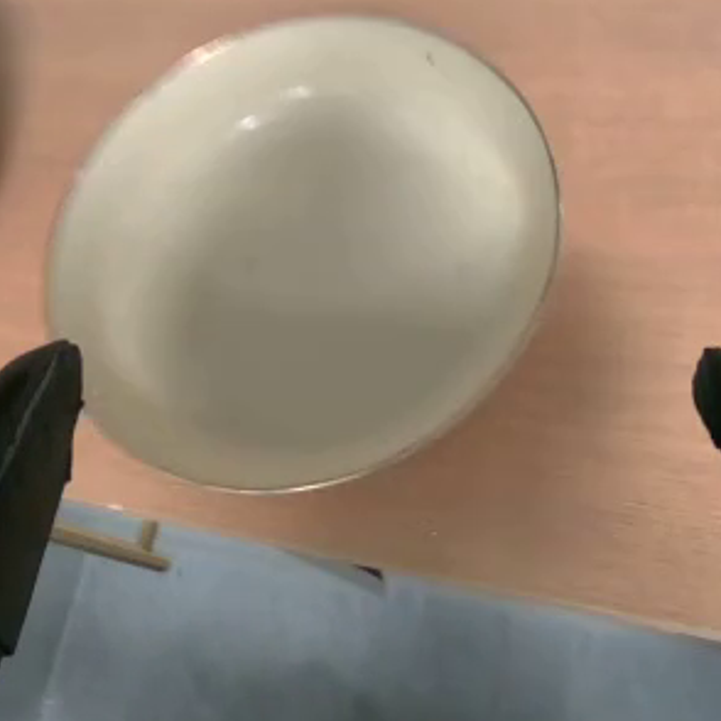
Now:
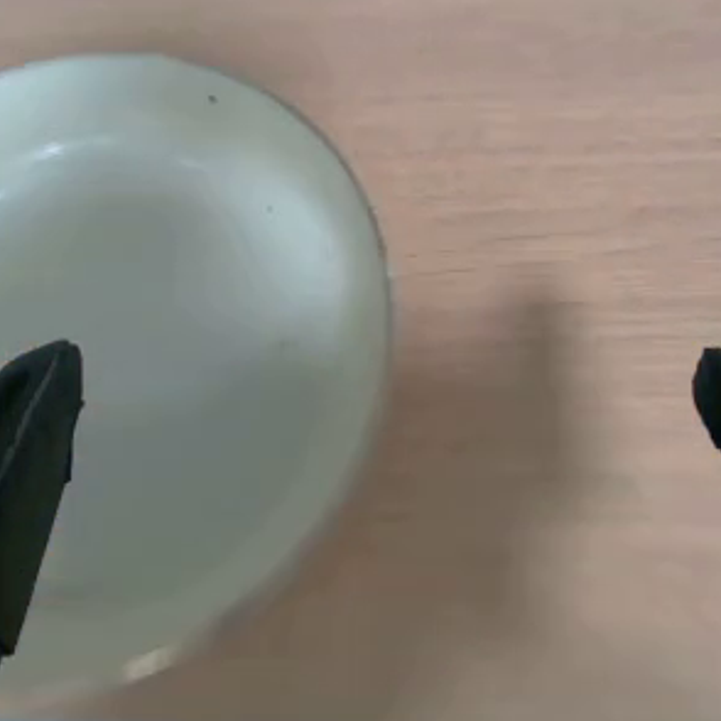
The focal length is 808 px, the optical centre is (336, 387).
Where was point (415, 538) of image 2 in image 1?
[549, 429]
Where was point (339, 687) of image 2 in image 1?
[470, 531]
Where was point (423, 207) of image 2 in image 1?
[599, 165]
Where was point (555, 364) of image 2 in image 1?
[694, 307]
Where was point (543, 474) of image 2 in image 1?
[667, 394]
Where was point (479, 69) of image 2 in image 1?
[670, 51]
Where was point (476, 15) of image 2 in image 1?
[676, 3]
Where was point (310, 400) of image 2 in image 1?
[478, 311]
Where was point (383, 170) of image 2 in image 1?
[569, 132]
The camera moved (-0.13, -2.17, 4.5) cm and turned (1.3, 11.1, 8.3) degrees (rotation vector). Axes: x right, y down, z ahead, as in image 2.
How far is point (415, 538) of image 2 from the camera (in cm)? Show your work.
In image 1: (549, 429)
Lens distortion: small
Corrected for the turn = (549, 429) rotated by (-1.3, -11.1, -8.3) degrees = (393, 427)
Parallax in y = 427 - 538 = -111 px
Pixels from centre = 427 - 387 = 40 px
Depth = (focal length * move down - pixels from centre * move ahead) / parallax = (808 * (-2.17) - 40 * 4.5) / (-111) = (-1753.36 - 180) / (-111) = -1933.36 / (-111) = 17.4 cm
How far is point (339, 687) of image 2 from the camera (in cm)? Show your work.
In image 1: (470, 531)
Lens distortion: small
Corrected for the turn = (470, 531) rotated by (-1.3, -11.1, -8.3) degrees = (333, 538)
Parallax in y = 538 - 687 = -149 px
Pixels from centre = 538 - 387 = 151 px
Depth = (focal length * move down - pixels from centre * move ahead) / parallax = (808 * (-2.17) - 151 * 4.5) / (-149) = (-1753.36 - 679.5) / (-149) = -2432.86 / (-149) = 16.3 cm
